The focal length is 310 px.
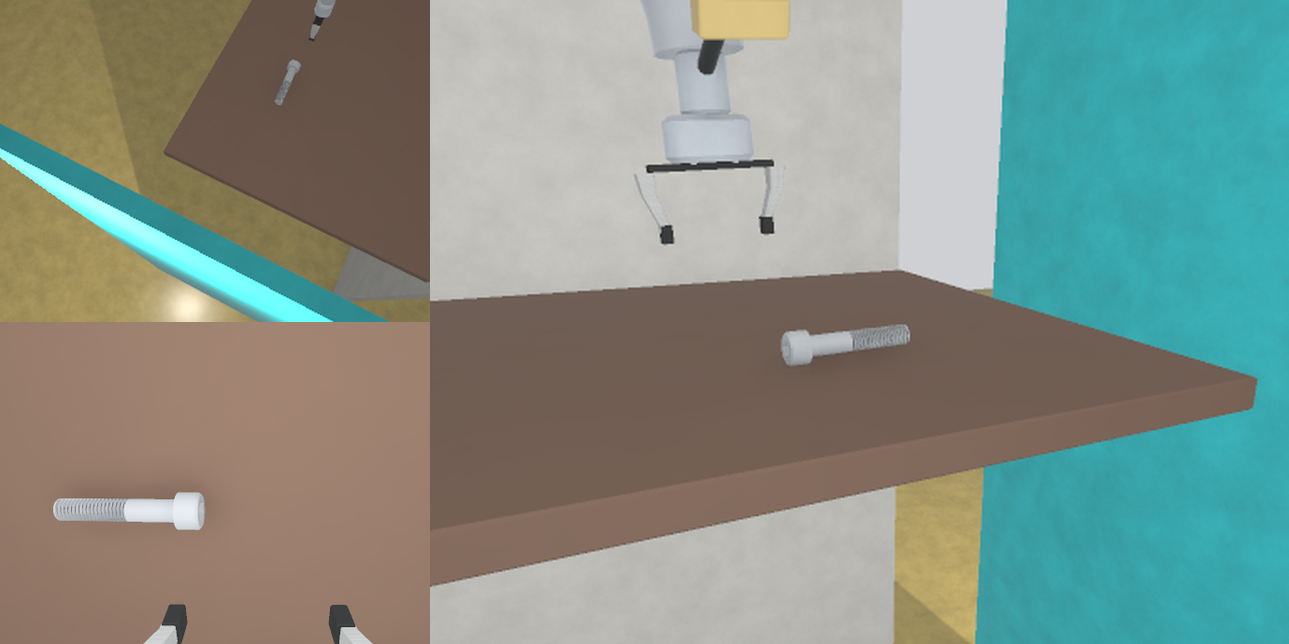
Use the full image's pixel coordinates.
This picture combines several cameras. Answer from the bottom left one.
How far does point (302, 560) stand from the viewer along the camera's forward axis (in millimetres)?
274

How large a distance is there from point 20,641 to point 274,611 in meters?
0.293

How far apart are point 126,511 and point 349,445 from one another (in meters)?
0.185

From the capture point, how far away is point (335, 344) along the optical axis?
0.220 meters

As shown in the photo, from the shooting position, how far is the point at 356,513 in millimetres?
252

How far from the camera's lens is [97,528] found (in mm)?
301

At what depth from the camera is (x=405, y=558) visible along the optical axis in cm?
25.6

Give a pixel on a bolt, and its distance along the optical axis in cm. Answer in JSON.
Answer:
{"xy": [136, 509], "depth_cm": 26.0}

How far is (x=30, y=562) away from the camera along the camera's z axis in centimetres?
32.7

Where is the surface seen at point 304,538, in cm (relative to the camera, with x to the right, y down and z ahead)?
(7.9, 5.0, 26.7)

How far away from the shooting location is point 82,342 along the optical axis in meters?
0.252

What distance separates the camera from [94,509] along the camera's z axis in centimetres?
26.7

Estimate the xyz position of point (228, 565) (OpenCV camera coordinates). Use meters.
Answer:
(0.013, 0.079, 0.289)
